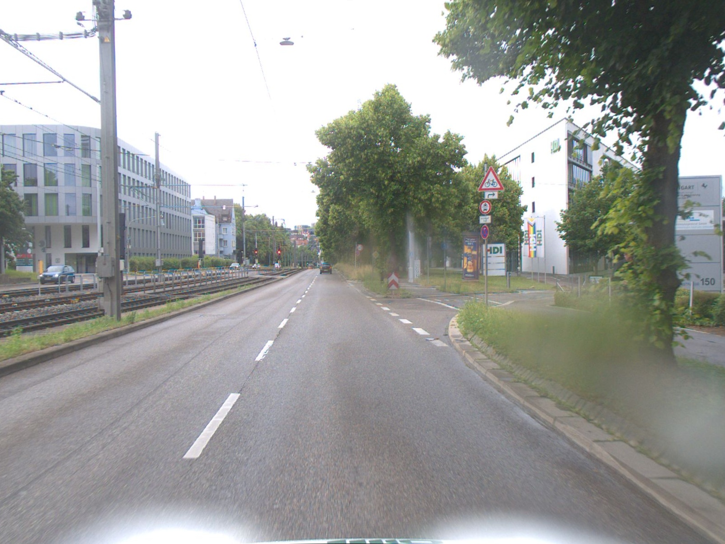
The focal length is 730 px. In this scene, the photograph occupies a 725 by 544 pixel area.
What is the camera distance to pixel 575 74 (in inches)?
344

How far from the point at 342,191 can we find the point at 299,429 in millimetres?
32257

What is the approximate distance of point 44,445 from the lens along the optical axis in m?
6.33

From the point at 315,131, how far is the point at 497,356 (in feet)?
90.1

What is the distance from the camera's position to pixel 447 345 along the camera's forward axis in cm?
1444

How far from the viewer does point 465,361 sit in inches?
479

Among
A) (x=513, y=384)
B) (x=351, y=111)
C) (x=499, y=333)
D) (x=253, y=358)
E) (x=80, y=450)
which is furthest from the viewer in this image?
(x=351, y=111)

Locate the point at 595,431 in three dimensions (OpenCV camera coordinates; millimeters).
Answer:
(2117, 1381, 6720)

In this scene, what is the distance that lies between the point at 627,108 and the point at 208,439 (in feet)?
19.3

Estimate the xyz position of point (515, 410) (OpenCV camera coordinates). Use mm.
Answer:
(1701, 1466, 8183)

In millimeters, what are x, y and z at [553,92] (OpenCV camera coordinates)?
(2301, -2064, 8884)

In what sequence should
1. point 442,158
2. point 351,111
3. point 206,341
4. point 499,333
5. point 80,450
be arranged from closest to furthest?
point 80,450 → point 499,333 → point 206,341 → point 442,158 → point 351,111

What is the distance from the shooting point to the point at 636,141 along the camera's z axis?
8305 mm

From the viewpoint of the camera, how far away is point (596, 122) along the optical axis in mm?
8947

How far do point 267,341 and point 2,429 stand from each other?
7928 millimetres

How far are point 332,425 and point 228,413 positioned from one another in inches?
48.9

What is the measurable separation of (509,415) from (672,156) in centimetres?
360

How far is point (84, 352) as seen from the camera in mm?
12645

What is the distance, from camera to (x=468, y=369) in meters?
11.2

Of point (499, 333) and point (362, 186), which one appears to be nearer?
point (499, 333)

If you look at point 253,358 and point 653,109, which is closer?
point 653,109

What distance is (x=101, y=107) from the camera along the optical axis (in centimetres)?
1782

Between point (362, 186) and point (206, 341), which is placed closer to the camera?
point (206, 341)
